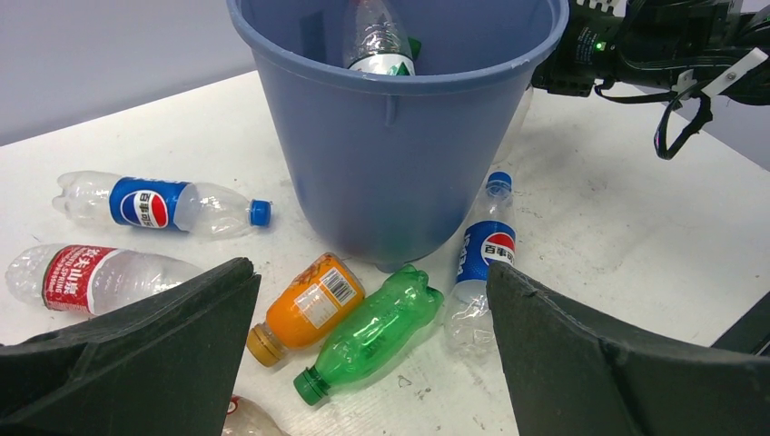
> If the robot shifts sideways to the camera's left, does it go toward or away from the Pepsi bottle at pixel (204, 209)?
Toward.
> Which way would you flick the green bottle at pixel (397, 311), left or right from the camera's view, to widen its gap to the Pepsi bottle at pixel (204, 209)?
Right.
